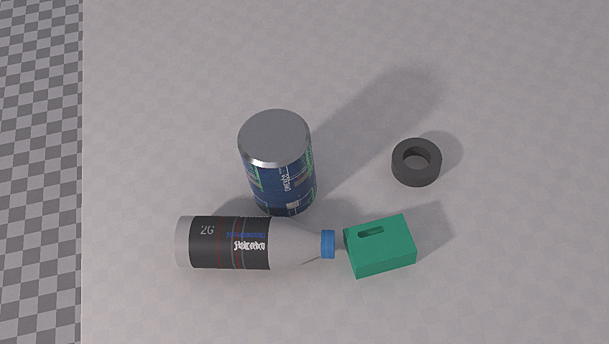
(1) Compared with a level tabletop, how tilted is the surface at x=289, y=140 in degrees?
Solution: 0 degrees
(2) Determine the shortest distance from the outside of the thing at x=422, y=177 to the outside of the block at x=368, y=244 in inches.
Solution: 2.1 inches
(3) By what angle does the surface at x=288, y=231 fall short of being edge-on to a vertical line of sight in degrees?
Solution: 66 degrees
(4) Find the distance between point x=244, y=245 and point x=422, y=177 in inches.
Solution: 8.4 inches
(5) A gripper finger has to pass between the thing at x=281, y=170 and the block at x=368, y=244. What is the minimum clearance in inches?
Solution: 2.2 inches
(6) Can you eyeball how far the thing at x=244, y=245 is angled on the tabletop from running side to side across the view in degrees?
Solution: 4 degrees
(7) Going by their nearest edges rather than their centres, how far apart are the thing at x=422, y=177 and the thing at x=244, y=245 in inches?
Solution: 4.2 inches
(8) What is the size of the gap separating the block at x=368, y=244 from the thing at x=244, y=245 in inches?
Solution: 0.3 inches
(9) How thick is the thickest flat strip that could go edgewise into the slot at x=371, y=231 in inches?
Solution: 0.3 inches
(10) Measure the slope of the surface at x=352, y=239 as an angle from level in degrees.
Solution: 0 degrees
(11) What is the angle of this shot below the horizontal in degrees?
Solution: 57 degrees
